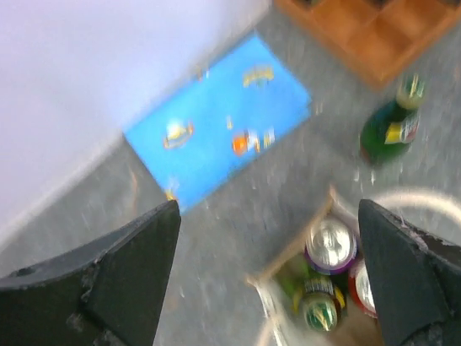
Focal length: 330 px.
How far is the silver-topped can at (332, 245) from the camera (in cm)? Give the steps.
True size: about 6.0 cm
Endpoints: (319, 272), (343, 224)
Size in the image = sqrt((343 - 319)^2 + (272 - 224)^2) = 54 px
Distance = focal length * true size / size in the image = 330 * 6.0 / 54 = 36.7 cm
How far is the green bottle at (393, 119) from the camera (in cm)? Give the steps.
True size: about 5.6 cm
Endpoints: (380, 107), (414, 138)
Size in the image = sqrt((414 - 380)^2 + (138 - 107)^2) = 46 px
Distance = focal length * true size / size in the image = 330 * 5.6 / 46 = 40.2 cm
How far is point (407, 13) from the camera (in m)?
0.58
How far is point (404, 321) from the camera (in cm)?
9.5
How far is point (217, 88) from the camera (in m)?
0.56
